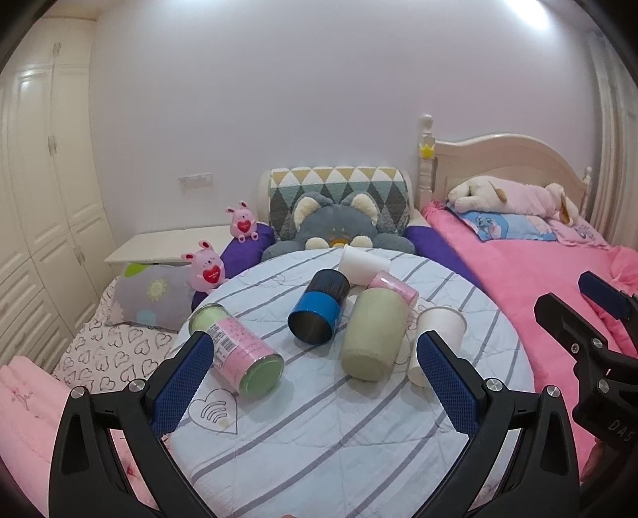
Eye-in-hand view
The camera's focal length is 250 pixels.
**Let me know the depth of the blue-and-black metal cup at pixel column 315, row 315. In centimetres, please.**
Approximately 30.9 cm.

**Please compare the patterned bolster and the white paper cup at pixel column 359, row 265 and say which is nearer to the camera.**
The white paper cup.

**width of the blue-and-black metal cup at pixel column 315, row 315? In centimetres, please.**
Approximately 6.0 cm.

